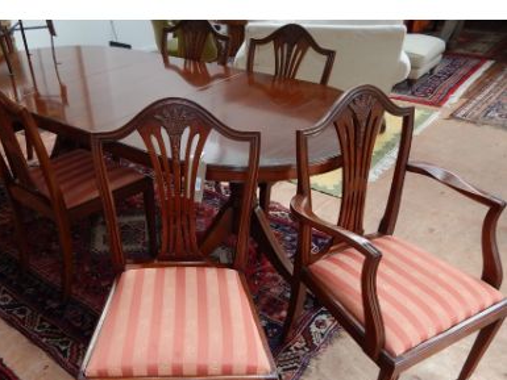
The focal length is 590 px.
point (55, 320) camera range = 226.8 centimetres.
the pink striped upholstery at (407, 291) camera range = 168.0 centimetres.
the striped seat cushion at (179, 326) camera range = 159.4 centimetres.
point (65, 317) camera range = 227.6 centimetres.
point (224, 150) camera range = 188.2 centimetres.
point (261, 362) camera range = 152.4 centimetres.
